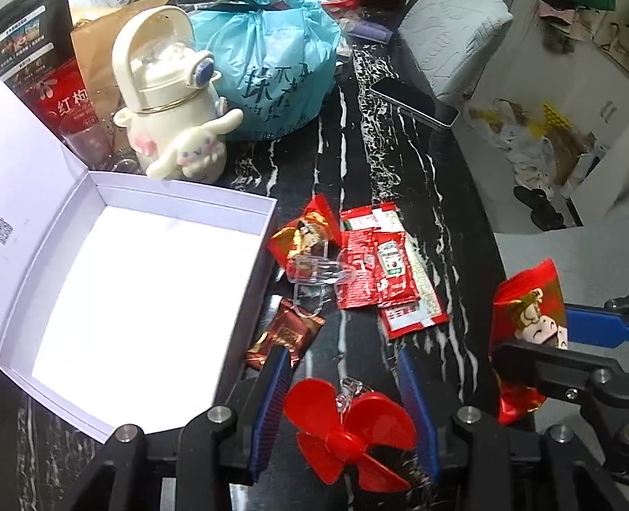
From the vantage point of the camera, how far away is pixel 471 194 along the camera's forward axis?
367 millimetres

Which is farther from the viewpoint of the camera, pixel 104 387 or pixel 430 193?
pixel 430 193

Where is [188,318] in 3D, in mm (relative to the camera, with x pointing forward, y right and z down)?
(262, -111, 54)

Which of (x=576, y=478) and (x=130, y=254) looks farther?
(x=130, y=254)

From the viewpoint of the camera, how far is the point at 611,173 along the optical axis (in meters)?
1.055

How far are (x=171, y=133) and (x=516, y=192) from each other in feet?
5.556

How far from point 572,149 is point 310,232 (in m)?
1.932

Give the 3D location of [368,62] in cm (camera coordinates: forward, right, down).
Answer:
(53.5, 9.6, -37.5)

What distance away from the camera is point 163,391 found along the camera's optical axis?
0.229 m

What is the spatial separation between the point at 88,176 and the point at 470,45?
59.7cm

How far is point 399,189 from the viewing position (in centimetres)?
35.9

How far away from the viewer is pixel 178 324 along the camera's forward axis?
259 mm

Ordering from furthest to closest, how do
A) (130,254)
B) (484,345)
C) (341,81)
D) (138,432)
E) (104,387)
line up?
1. (341,81)
2. (130,254)
3. (484,345)
4. (104,387)
5. (138,432)

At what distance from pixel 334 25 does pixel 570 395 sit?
477mm

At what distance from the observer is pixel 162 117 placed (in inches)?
9.30

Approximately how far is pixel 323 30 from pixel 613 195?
1625 millimetres

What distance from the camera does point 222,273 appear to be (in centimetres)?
28.7

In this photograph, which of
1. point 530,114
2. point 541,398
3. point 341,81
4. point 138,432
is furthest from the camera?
point 530,114

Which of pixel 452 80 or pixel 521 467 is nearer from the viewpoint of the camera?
pixel 521 467

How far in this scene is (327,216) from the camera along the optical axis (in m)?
0.298

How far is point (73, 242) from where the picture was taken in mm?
275

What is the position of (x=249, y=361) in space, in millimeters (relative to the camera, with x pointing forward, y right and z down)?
(242, -52, 83)

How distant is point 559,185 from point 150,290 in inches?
81.53
